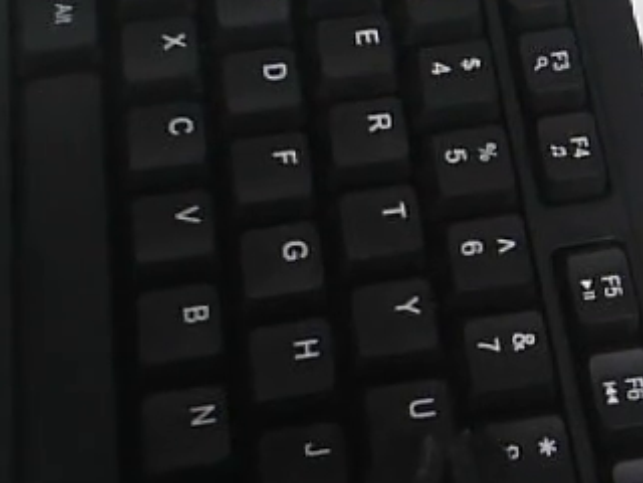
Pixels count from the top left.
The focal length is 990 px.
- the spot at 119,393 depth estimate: 176 mm
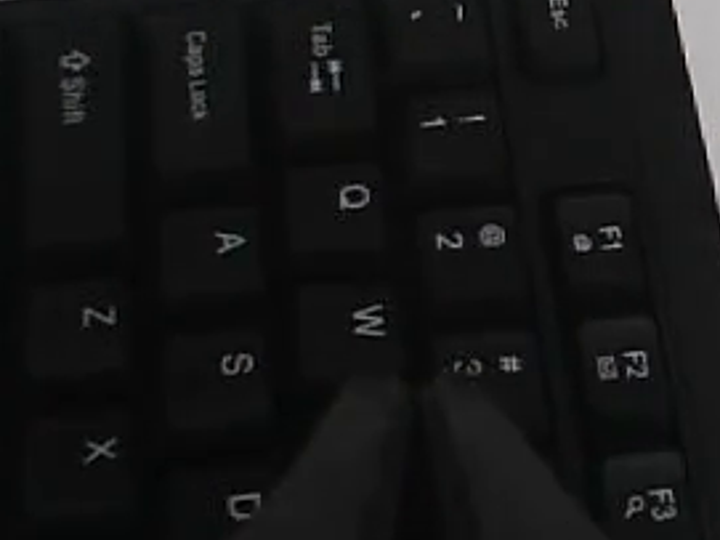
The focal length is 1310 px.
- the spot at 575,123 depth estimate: 200 mm
